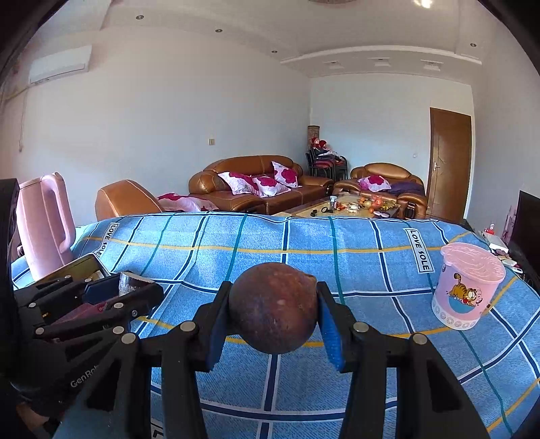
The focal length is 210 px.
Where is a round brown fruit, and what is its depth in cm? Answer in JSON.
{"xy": [272, 299], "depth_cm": 8.8}
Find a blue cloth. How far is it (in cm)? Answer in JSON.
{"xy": [253, 393], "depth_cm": 13.3}
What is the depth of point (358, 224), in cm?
33.4
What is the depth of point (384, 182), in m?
2.83
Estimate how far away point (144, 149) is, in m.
1.86
